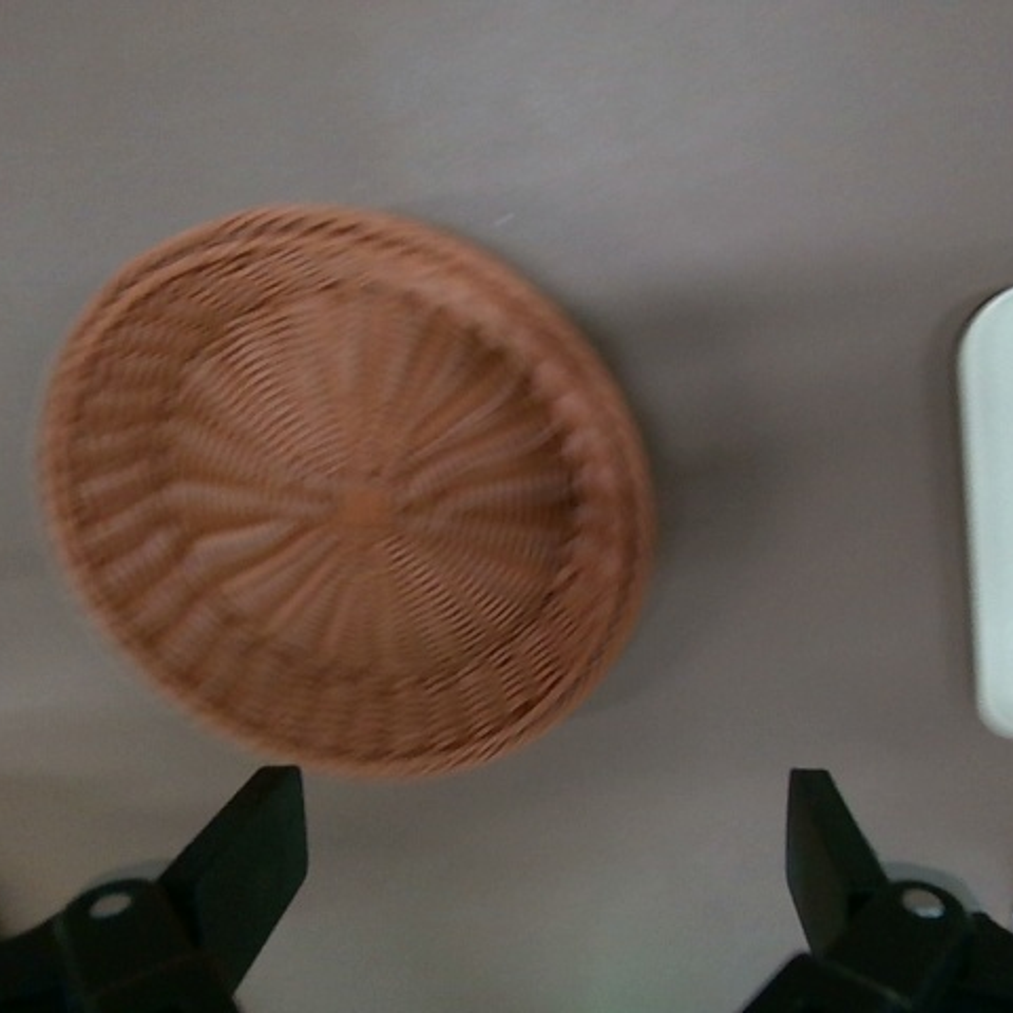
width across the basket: 28.6 centimetres
